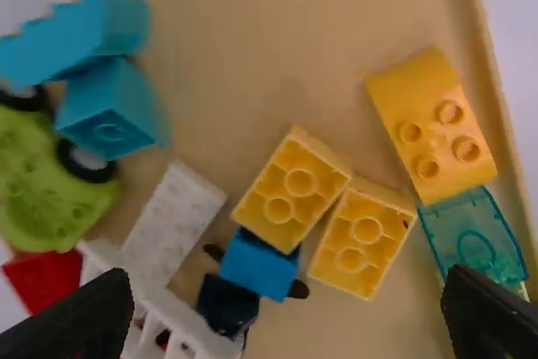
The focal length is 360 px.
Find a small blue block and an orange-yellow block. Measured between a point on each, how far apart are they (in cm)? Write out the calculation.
Small blue block: pixel (261, 265), depth ≈ 16.2 cm
Orange-yellow block: pixel (432, 125), depth ≈ 14.3 cm
Gap in the image plane ≈ 9.2 cm
Depth gap = 16.2 − 14.3 = 1.9 cm
Distance = √(gap in the image plane² + depth gap²) = √(9.2² + 1.9²) = 9.4 cm
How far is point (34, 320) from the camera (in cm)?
6.5
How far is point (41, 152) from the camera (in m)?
0.169
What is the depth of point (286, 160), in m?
0.158
